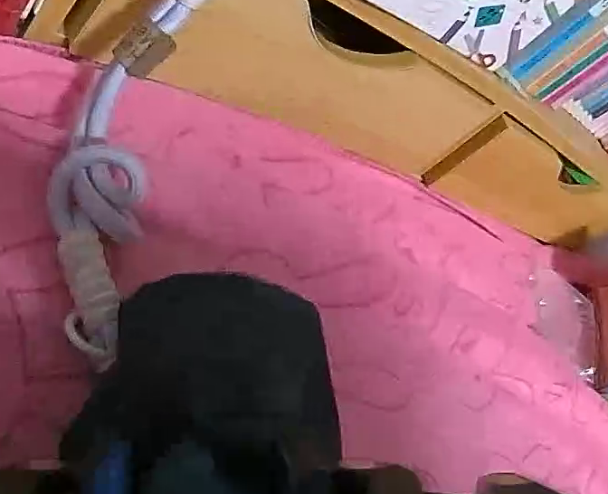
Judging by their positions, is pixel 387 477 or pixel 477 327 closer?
pixel 387 477

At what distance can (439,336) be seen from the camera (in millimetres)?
338

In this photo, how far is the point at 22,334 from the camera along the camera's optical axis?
183 mm

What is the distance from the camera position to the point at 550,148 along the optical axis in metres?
0.42

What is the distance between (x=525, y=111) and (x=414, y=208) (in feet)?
0.30

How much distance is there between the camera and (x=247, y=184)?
0.29 meters

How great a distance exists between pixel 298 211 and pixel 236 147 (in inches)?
1.55

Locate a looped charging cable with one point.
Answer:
(94,204)

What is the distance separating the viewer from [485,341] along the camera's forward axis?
1.210 ft

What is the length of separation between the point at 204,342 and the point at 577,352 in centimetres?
37.5

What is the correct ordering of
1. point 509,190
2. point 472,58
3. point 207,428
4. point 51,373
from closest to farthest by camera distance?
point 207,428, point 51,373, point 472,58, point 509,190

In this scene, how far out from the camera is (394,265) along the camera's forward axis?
0.34 metres

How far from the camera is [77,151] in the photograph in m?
0.21

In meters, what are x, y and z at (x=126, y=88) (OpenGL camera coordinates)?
(-0.070, 0.065, -0.260)

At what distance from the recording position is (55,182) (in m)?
0.21

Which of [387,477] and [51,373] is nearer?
[387,477]

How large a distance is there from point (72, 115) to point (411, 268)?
19.0 cm

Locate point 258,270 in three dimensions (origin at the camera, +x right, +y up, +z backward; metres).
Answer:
(-0.018, -0.009, -0.267)
